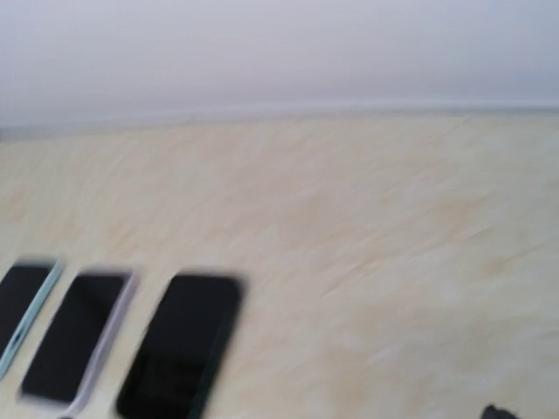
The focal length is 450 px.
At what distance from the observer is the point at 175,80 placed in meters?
0.637

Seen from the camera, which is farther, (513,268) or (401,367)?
(513,268)

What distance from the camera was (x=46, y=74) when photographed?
680 millimetres

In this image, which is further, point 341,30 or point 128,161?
point 128,161

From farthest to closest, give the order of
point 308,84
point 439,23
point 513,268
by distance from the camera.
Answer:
point 308,84 → point 439,23 → point 513,268

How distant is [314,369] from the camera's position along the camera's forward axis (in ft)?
1.096

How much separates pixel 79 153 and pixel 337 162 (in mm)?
405

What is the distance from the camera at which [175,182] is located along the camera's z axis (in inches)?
21.42

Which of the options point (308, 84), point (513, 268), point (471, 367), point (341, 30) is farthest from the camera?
point (308, 84)

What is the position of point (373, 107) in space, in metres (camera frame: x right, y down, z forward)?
(0.130, -0.136, 0.577)

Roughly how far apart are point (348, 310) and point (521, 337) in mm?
141

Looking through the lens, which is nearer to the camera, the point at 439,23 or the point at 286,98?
the point at 439,23

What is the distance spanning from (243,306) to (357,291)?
3.99 inches

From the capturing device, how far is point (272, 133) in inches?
22.66

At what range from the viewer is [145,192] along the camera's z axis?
541mm

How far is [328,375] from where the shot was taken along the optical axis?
32.7 cm

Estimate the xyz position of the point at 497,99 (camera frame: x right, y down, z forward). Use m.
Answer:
(0.289, -0.144, 0.534)

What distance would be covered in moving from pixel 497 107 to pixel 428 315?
0.324 metres

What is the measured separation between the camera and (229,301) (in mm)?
384

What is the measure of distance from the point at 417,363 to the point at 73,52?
2.102 ft

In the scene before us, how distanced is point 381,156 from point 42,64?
1.842 feet

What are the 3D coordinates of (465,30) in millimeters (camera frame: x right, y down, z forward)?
(226, -215, 486)

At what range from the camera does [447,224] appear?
0.408m
